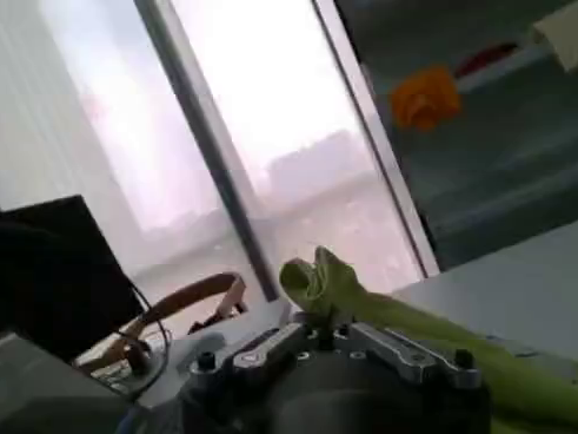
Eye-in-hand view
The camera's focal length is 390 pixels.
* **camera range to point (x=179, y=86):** 180 centimetres
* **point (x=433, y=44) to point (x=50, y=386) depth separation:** 93 centimetres
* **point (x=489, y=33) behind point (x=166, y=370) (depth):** 65 centimetres
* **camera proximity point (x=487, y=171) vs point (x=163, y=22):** Point (x=487, y=171)
